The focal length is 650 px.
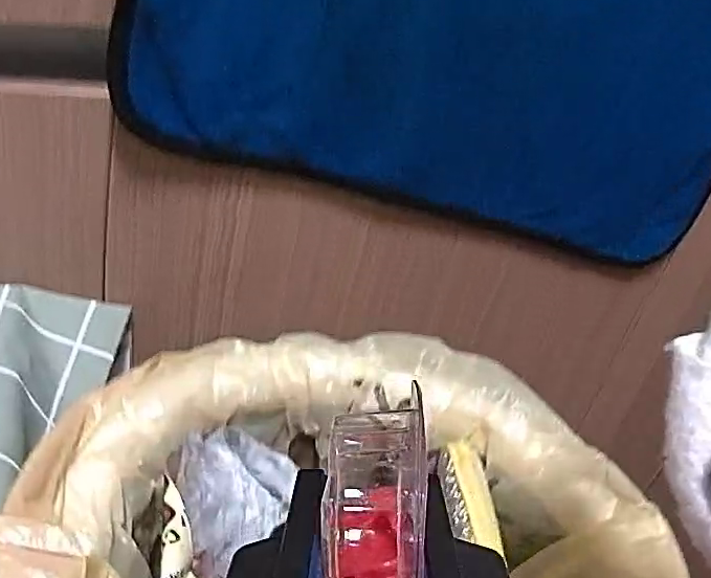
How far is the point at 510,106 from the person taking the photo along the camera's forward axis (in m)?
0.316

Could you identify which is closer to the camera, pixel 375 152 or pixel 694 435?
pixel 694 435

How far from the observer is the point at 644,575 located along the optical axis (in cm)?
21.5

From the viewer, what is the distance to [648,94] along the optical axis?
32.9 cm

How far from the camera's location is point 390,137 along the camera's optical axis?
0.311 metres

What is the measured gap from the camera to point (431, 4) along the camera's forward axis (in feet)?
0.908

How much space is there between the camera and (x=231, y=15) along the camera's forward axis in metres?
0.256

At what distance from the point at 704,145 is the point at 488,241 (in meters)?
0.157

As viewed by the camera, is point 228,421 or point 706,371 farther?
point 228,421

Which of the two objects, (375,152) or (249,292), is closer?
(375,152)

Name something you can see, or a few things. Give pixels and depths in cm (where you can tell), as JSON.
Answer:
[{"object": "clear plastic package", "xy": [378, 452]}, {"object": "trash bin", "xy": [258, 363], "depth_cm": 26.4}, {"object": "blue towel", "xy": [446, 34], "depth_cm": 28.6}]

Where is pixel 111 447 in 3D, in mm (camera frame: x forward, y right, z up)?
(204, -83, -53)

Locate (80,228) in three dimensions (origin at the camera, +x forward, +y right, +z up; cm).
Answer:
(30.1, -13.7, 3.1)

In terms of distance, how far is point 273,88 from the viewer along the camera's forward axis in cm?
28.2

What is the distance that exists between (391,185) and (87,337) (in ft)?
0.570

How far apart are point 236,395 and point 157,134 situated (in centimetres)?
12.2

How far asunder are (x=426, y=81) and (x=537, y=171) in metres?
0.087

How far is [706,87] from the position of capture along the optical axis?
0.334m
